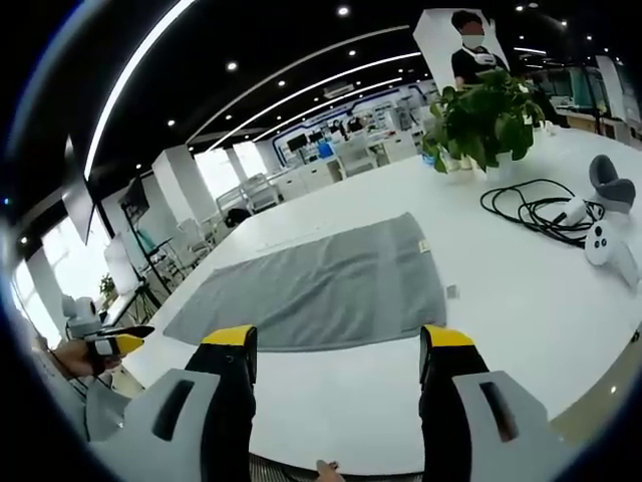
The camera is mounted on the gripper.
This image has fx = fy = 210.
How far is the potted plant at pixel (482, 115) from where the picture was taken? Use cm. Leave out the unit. 33.7
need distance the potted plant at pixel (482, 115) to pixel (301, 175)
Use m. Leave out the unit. 2.741
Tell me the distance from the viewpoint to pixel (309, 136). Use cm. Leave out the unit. 572.6
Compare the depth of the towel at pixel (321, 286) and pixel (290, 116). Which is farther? pixel (290, 116)
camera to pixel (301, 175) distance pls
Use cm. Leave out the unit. 290.4
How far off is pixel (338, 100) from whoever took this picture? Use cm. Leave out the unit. 551.9
